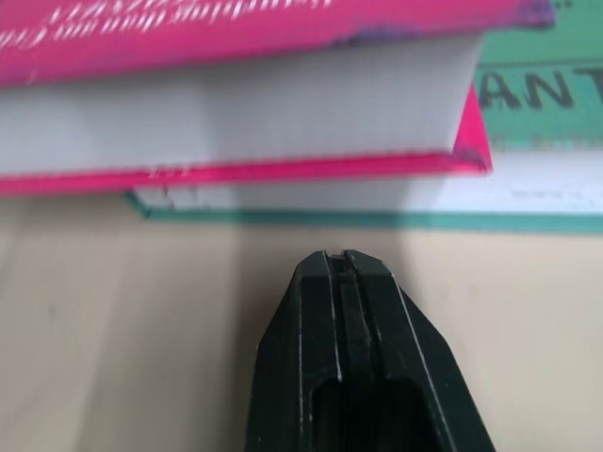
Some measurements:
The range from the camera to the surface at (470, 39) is 3 in.
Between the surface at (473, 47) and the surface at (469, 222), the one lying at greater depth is the surface at (469, 222).
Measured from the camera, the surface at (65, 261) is 5 in away.
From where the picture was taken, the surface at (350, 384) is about 2 in away.
